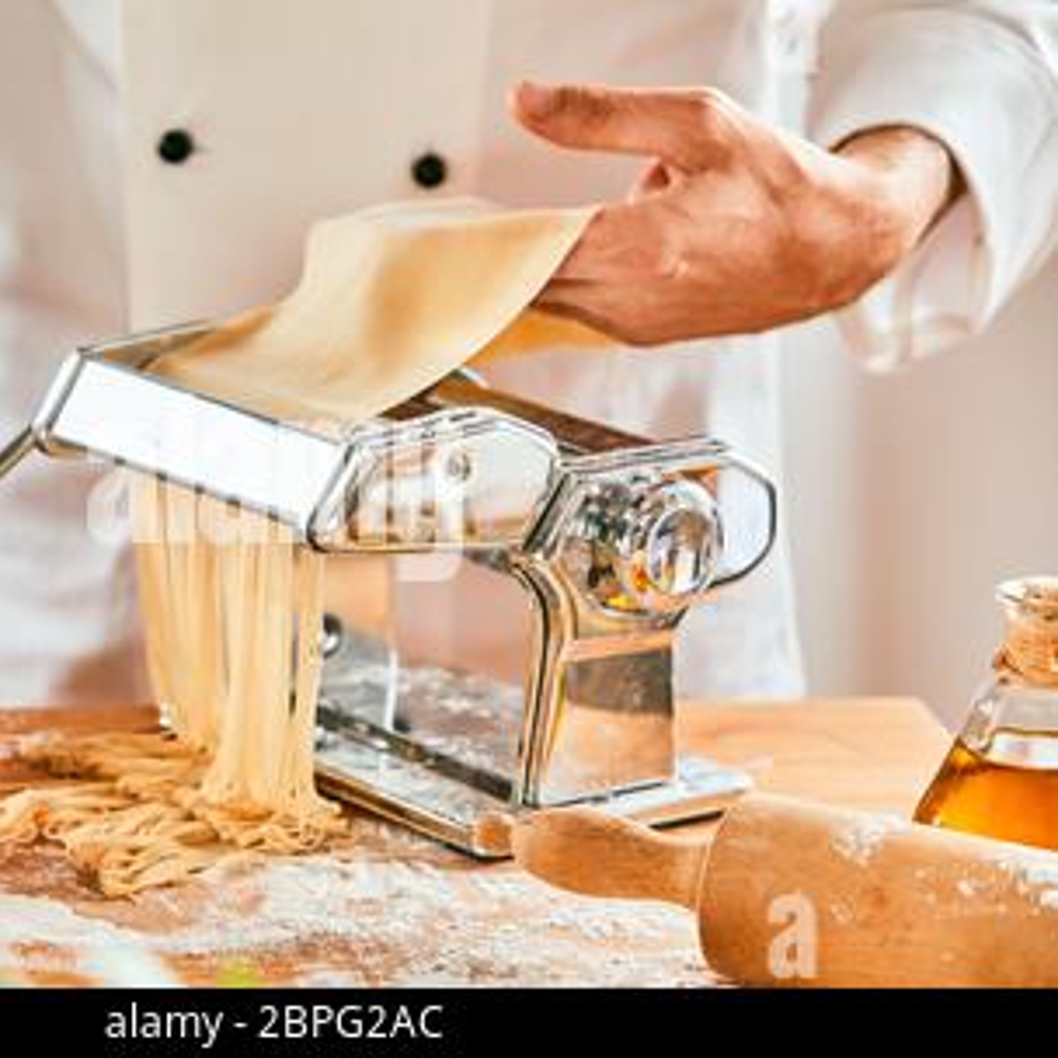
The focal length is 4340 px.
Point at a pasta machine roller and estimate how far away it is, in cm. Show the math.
Location: (482, 513)
Edge pixels: (36, 415), (746, 777)
Apparent size = sqrt((746 - 36)^2 + (777 - 415)^2) = 797 px
True size ≈ 26.0 cm
Depth = focal length * true size / apparent size = 4340 * 26.0 / 797 = 141.6 cm
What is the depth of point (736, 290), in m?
1.494
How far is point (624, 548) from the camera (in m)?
1.398
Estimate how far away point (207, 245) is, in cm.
158.1
